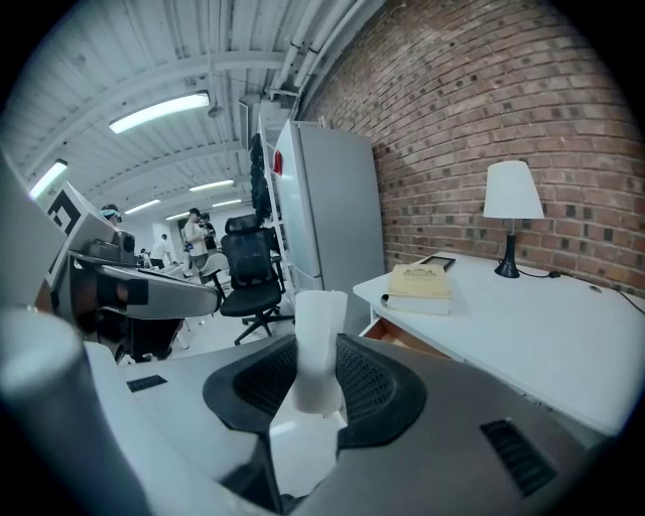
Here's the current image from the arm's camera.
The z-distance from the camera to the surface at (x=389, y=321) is 0.49 m.
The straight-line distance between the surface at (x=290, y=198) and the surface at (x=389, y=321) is 0.82 m.
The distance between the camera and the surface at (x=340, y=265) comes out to 0.89 m.
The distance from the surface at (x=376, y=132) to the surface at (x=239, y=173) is 4.18 m.
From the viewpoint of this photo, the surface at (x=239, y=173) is 3.68 m away.
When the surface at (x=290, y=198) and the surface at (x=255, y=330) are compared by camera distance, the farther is the surface at (x=255, y=330).
